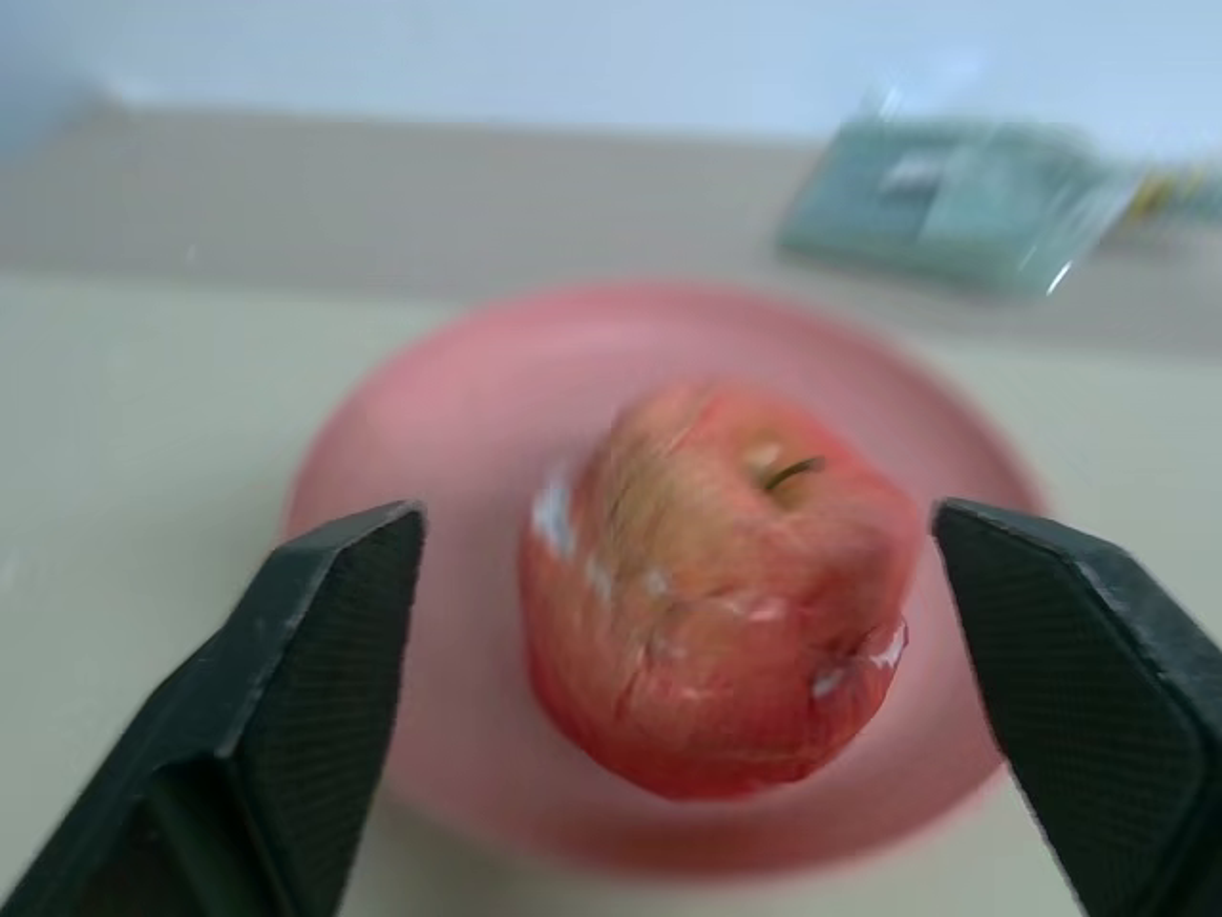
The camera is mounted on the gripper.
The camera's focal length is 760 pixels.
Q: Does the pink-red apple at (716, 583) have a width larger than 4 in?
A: no
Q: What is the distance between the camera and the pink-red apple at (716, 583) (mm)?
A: around 123 mm
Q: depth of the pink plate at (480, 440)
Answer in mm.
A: around 237 mm
